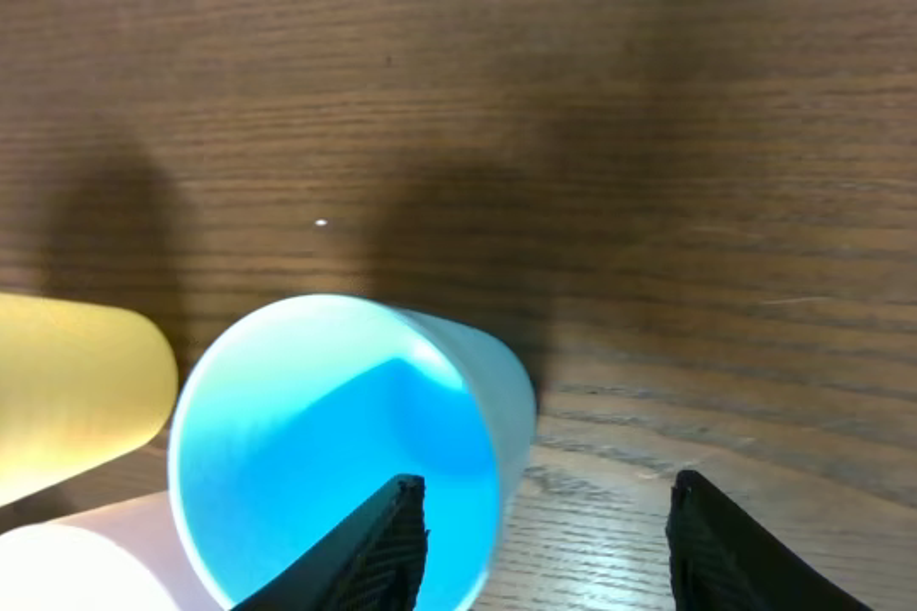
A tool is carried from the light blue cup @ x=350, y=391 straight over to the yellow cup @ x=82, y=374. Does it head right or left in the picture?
left
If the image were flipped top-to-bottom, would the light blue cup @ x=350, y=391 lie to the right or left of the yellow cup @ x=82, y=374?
right
